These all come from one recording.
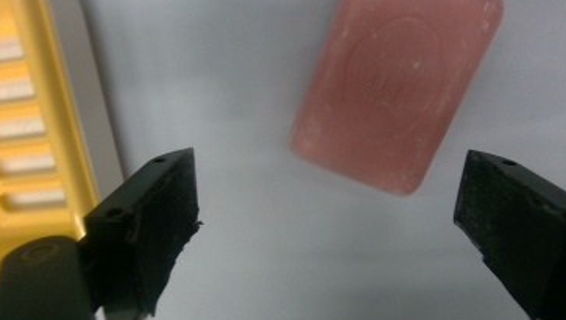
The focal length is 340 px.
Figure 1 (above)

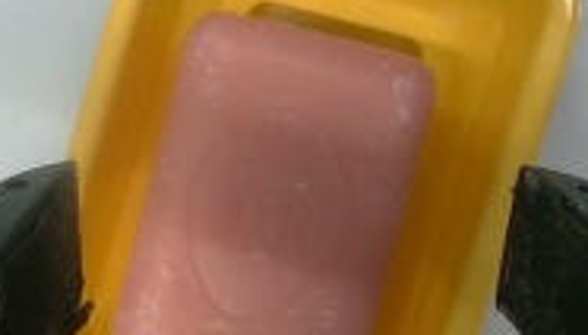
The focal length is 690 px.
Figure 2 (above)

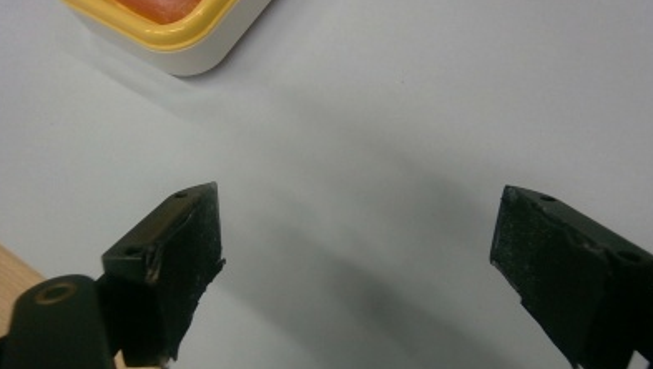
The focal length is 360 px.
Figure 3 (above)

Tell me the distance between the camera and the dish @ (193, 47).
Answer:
The camera is 16.2 cm from the dish @ (193, 47).
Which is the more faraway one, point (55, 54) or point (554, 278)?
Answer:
Point (55, 54), I'd say.
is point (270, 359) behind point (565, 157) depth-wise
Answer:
Nope.
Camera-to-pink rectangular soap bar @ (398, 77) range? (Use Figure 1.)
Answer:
Approximately 11.4 cm.
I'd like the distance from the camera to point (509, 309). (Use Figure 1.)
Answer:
Close to 16.3 cm.
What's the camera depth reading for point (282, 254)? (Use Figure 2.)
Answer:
It's about 13.6 cm away.
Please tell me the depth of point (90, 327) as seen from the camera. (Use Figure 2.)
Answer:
Estimated at 15.5 cm.
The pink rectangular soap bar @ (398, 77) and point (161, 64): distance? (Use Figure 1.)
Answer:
I get 10.2 cm.
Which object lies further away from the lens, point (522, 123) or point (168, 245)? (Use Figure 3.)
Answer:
Point (522, 123) lies farther out.
